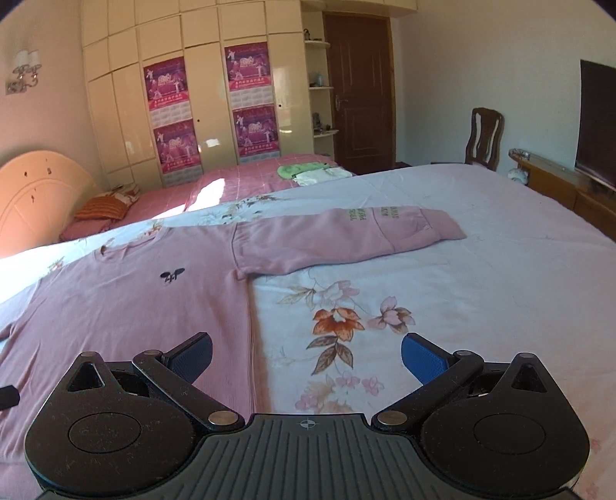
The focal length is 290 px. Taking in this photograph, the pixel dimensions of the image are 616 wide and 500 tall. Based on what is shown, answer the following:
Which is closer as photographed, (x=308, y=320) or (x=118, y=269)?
(x=308, y=320)

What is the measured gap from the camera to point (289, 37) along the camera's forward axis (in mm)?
1979

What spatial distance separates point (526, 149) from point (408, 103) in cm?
171.8

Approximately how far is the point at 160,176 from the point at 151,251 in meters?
2.33

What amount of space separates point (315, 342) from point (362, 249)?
0.567 ft

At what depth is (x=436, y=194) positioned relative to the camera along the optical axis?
21.36 inches

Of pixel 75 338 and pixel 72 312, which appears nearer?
pixel 75 338

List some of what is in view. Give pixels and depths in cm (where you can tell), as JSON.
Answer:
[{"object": "low cabinet", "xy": [591, 206]}, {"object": "wooden chair", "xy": [483, 137], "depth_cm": 194.6}]

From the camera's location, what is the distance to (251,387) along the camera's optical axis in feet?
0.75

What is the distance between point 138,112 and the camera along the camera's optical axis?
196.2 centimetres

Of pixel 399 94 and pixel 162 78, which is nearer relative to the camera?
pixel 162 78

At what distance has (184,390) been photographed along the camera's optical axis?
0.07 meters

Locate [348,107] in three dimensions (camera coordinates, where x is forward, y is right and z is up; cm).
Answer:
(289.0, 44.6, 181.5)

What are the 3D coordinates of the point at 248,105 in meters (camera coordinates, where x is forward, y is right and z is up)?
(2.260, -0.547, 1.448)

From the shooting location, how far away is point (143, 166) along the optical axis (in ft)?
7.35

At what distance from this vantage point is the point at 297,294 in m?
0.33

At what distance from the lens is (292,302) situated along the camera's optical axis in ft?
1.05

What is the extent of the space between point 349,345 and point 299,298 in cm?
8.8
